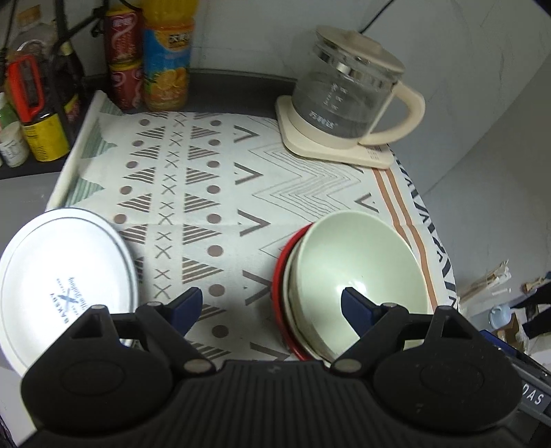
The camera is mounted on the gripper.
**Question:** depth of the surface at 431,139
I need it in inches. No need to be exact.
**Answer:** 27 inches

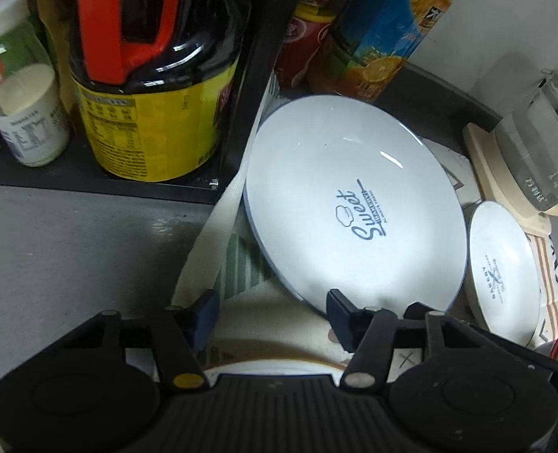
**Question:** depth of the surface at 450,231
I need it in inches. No need to be exact.
**Answer:** 9 inches

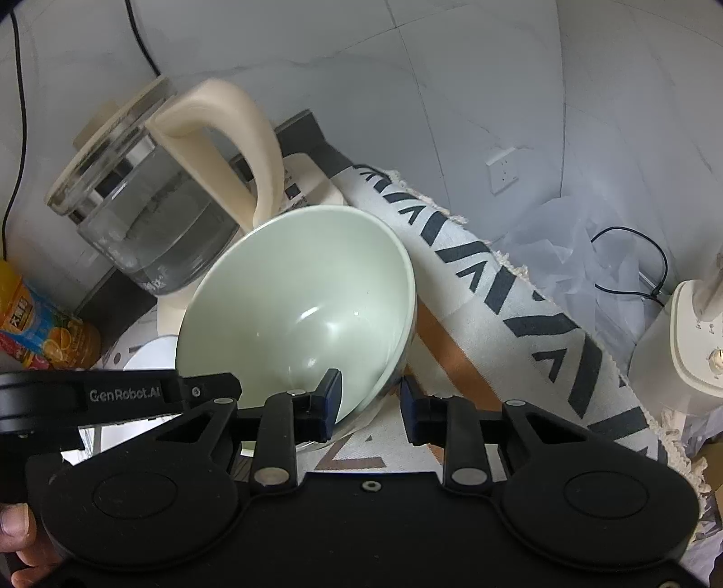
**Question:** depth of the surface at 421,73
I need it in inches. No need to be exact.
**Answer:** 17 inches

